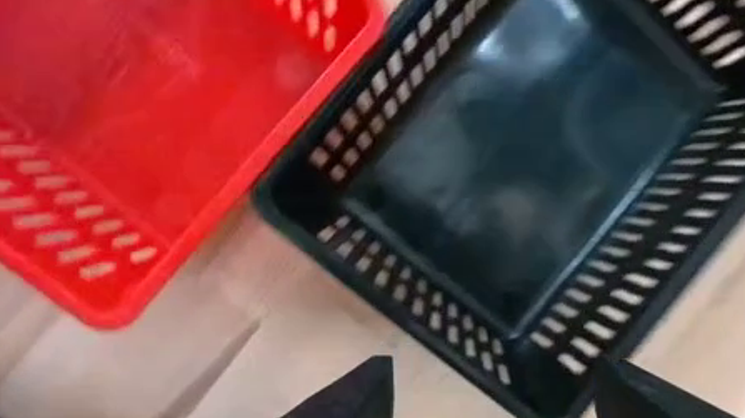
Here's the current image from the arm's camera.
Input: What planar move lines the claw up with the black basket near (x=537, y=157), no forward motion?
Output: right: 22 millimeters, up: 32 millimeters
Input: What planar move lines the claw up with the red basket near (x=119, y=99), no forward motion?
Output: left: 132 millimeters, up: 54 millimeters
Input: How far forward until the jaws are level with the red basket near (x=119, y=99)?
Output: 109 millimeters
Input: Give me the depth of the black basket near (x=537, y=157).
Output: 212 millimeters
